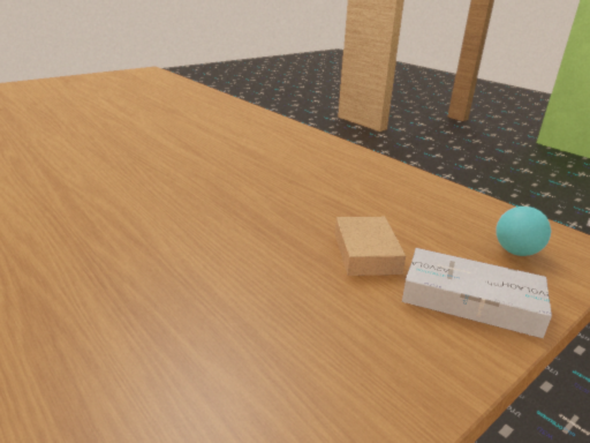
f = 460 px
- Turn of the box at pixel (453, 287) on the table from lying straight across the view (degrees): 22
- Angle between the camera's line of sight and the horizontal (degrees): 29
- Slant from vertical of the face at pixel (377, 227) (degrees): 90
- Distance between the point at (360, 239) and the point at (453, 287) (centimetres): 11.6
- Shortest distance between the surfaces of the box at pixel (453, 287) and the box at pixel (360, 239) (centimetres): 0.7
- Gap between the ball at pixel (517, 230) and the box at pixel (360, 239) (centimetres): 12.2
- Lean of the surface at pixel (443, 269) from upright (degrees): 90
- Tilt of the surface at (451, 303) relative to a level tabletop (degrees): 90
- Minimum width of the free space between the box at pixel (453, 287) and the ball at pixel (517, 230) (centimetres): 5.8
